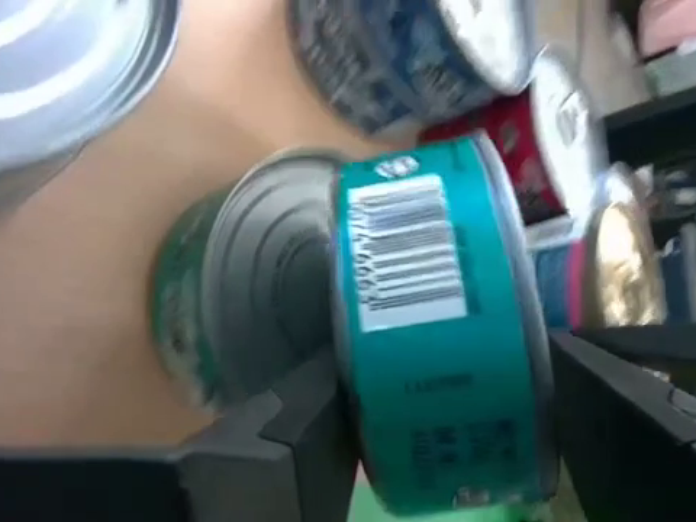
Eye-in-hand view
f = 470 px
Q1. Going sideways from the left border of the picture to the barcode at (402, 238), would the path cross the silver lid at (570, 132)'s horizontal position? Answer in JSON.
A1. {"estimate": "no"}

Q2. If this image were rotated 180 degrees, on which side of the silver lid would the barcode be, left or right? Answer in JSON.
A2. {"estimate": "right"}

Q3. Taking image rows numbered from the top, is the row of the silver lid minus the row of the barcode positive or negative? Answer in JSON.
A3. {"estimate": "negative"}

